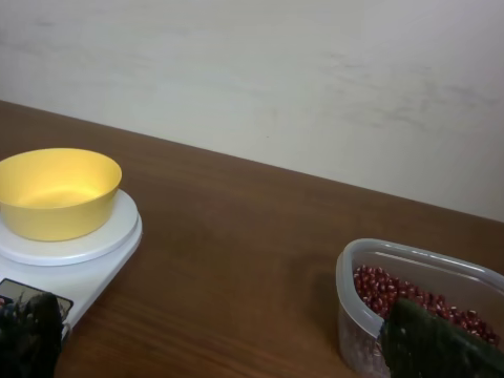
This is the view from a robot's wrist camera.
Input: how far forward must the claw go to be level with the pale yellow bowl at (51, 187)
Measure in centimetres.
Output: About 26 centimetres, forward only.
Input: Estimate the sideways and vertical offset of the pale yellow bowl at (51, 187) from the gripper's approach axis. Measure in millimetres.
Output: Move the gripper 192 millimetres to the left and 81 millimetres down.
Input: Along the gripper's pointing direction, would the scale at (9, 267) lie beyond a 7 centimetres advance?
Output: Yes.
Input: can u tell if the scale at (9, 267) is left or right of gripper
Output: Confirmed: left.
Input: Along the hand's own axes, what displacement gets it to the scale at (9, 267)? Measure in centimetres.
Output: The fingertips will meet the scale at (9, 267) after a gripper-frame move of 19 centimetres to the left, 11 centimetres down and 17 centimetres forward.
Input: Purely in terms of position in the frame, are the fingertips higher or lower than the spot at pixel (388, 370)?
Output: The fingertips are higher in the frame.
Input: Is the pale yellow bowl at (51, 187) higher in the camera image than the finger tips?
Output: Yes.
